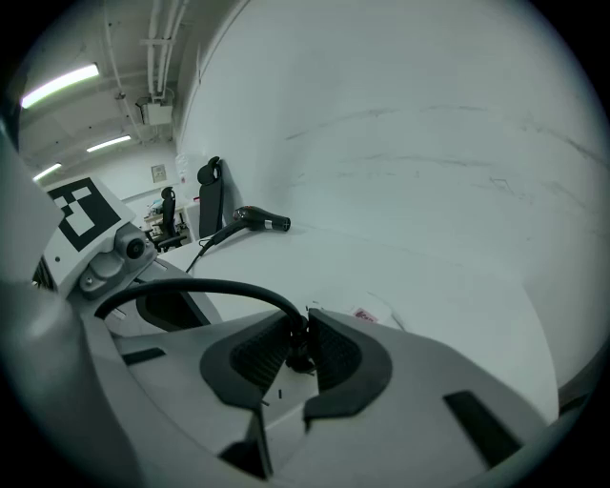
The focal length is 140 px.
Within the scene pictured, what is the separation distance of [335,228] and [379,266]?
19.4 centimetres

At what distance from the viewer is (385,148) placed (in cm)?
25.7

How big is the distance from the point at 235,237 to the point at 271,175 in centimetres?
28.4

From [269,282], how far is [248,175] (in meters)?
0.62

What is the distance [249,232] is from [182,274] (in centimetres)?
39.4

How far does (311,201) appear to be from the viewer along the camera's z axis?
45.6cm

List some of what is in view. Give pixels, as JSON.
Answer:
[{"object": "plug", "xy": [299, 348]}]

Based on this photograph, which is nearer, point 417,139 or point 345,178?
point 417,139

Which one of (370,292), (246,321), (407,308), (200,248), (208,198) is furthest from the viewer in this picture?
(208,198)

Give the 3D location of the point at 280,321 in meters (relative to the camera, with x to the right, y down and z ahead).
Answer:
(-0.015, 0.055, 0.088)

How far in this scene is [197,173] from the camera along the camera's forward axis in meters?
0.94

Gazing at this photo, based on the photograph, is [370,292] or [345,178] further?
[345,178]

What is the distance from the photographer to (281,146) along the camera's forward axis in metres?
0.45

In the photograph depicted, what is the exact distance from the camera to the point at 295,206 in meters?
0.51

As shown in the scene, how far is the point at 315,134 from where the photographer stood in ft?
1.16

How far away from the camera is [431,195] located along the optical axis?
229mm

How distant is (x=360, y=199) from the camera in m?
0.34

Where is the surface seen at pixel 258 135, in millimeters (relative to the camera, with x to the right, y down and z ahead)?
(-186, -439, 516)
